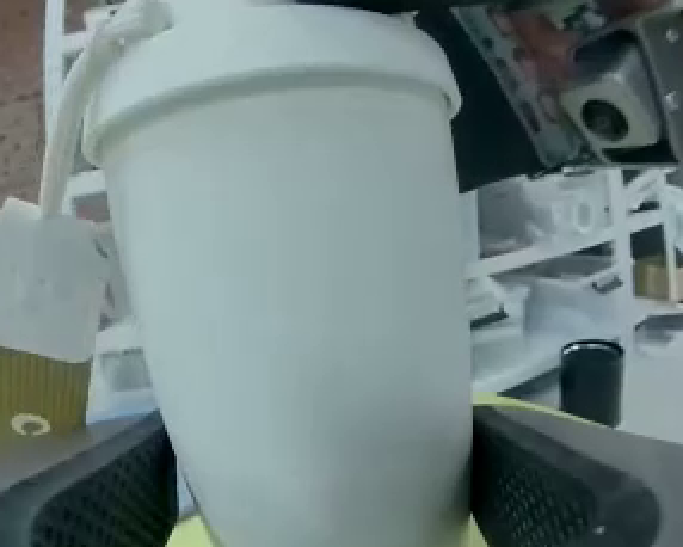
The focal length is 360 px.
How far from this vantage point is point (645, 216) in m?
1.492

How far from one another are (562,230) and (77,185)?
157.3 cm

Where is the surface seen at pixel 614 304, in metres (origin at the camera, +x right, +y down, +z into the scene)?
(1.197, 0.158, 1.401)

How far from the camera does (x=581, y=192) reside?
1.227 m

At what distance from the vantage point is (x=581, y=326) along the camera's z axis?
54.77 inches

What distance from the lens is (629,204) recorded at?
1.567 metres

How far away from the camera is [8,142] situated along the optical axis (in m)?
1.199

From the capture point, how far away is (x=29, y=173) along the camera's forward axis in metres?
1.252

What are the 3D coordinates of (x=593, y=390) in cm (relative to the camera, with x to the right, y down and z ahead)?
(72.8, 35.0, 93.1)

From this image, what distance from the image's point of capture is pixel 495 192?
1142mm

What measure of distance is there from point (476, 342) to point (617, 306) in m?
0.816

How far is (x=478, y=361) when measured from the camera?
45.98 inches

